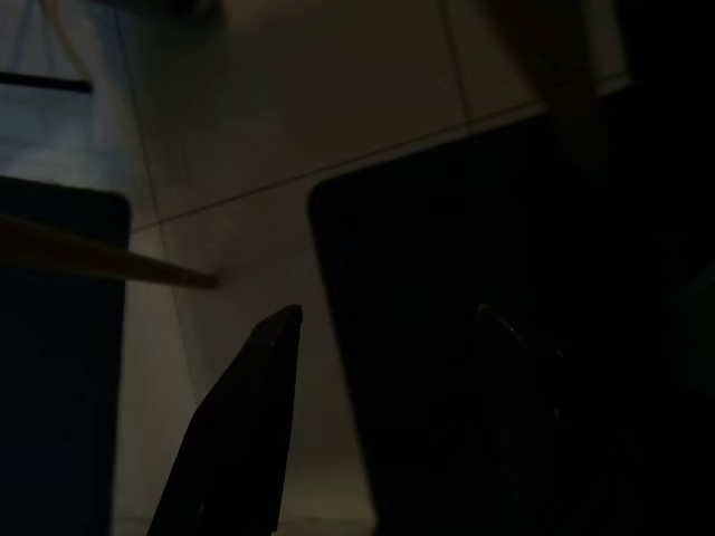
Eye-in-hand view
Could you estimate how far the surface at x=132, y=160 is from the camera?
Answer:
0.823 meters
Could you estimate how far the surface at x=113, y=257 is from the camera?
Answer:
0.538 meters
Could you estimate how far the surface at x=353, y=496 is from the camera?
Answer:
0.711 meters
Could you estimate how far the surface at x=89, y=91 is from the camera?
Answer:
0.848 meters
